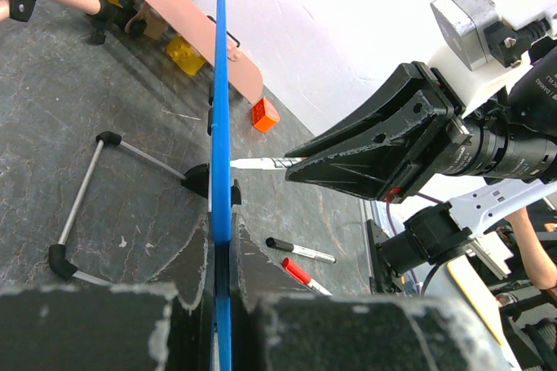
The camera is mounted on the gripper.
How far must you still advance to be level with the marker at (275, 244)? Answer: about 0.128 m
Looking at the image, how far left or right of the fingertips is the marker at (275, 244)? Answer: 0.058 m right
